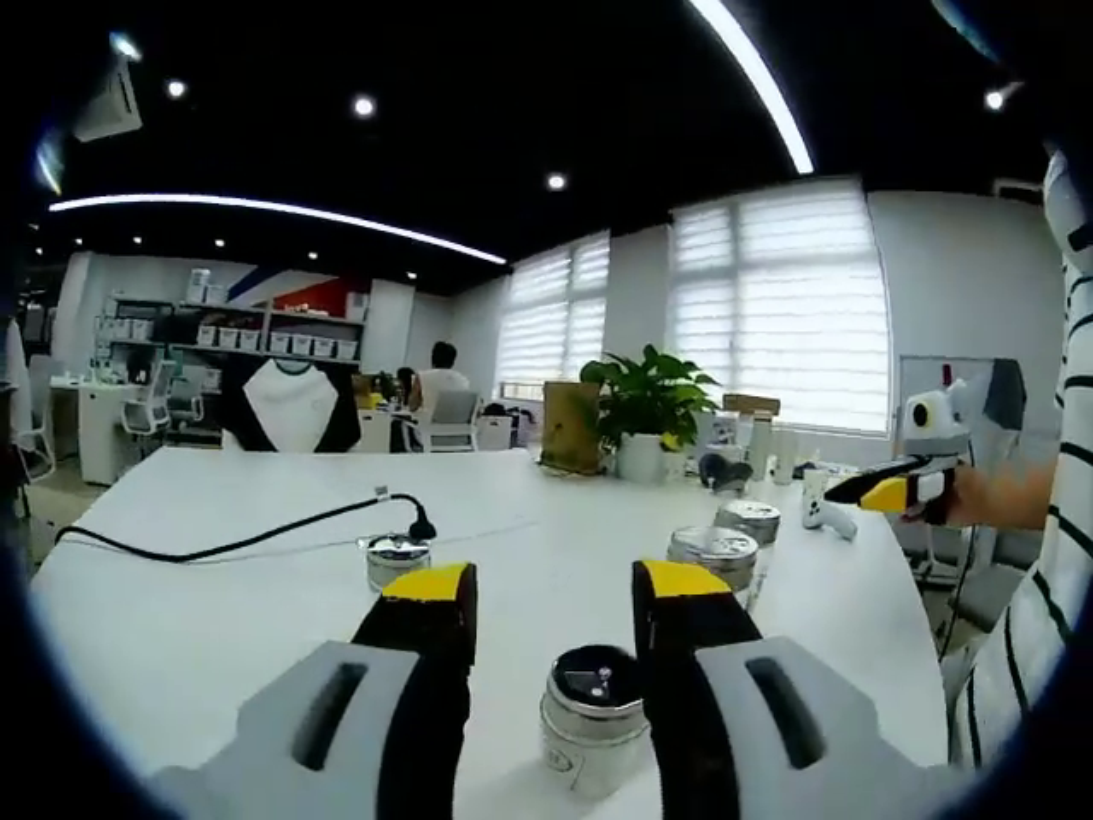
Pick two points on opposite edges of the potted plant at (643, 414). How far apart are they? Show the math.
Physical size ~ 29.5 cm
Edges: (599, 429), (706, 394)
Size in the image = sqrt((706 - 599)**2 + (429 - 394)**2) = 113 px
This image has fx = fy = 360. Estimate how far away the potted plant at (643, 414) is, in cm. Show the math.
Distance = focal length * physical size / size in the image = 360 * 29.5 / 113 = 94.0 cm
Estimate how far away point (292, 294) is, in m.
3.75
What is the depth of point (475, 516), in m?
0.54
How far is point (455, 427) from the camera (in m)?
2.57
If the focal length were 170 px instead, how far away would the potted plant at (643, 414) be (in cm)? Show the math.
Distance = focal length * physical size / size in the image = 170 * 29.5 / 113 = 44.4 cm
